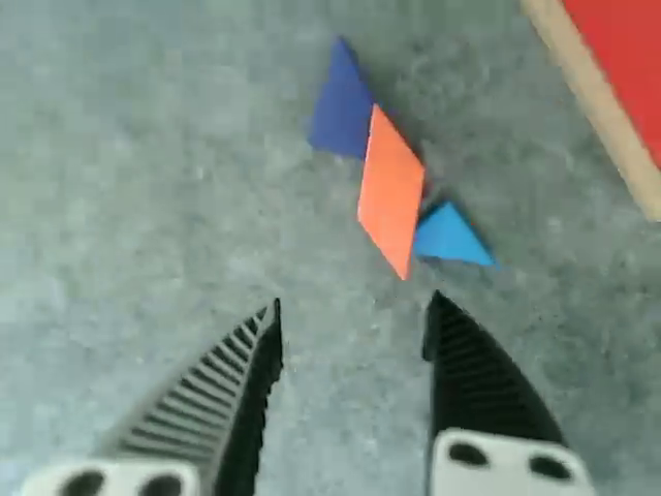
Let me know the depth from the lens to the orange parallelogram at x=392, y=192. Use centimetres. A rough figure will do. 19
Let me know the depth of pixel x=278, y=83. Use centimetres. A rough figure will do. 21
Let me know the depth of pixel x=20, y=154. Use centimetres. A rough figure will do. 23
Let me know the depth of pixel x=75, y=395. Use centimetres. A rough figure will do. 25
